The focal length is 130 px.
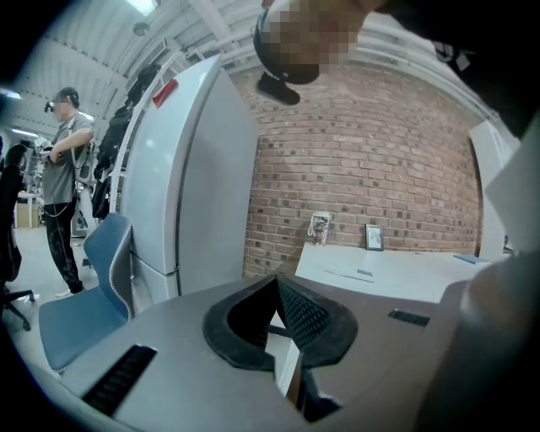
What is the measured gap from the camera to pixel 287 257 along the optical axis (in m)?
0.780

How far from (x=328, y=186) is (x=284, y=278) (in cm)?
73.5

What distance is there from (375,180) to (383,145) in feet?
0.878

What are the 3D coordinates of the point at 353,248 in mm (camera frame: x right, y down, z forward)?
(458, 191, 637)

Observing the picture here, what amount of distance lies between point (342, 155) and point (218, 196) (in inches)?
29.30

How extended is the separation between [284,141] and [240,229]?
648 millimetres

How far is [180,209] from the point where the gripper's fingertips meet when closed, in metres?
0.363

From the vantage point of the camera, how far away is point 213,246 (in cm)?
49.1

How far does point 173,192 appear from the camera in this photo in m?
0.293

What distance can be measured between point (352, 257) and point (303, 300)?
1.712 feet

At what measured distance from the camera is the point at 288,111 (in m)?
0.791

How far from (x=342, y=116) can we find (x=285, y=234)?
35.97 inches

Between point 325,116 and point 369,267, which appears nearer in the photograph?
point 369,267

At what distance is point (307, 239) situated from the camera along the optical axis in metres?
0.749

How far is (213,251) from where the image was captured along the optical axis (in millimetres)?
491

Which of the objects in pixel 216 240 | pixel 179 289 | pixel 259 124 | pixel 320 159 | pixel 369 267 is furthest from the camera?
pixel 259 124

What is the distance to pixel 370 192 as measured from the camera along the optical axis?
0.647 meters

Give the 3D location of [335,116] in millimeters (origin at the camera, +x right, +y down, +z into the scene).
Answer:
(432, -678, 700)

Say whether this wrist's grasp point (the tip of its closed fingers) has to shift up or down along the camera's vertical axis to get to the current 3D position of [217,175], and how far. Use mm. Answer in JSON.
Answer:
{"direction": "up", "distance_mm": 208}

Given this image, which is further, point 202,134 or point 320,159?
point 320,159

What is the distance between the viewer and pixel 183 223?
0.344 meters

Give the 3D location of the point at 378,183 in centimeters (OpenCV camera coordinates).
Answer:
(64.1, -19.0, 63.3)

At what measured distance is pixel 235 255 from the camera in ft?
2.243

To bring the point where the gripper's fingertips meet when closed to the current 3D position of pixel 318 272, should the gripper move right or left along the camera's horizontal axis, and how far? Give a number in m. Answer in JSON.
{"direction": "right", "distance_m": 0.119}

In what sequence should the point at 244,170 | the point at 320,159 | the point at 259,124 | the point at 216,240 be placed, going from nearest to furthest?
the point at 216,240 → the point at 244,170 → the point at 320,159 → the point at 259,124

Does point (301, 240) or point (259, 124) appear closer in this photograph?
point (301, 240)

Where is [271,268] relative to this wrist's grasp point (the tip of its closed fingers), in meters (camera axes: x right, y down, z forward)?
(-0.018, 0.306, 0.697)
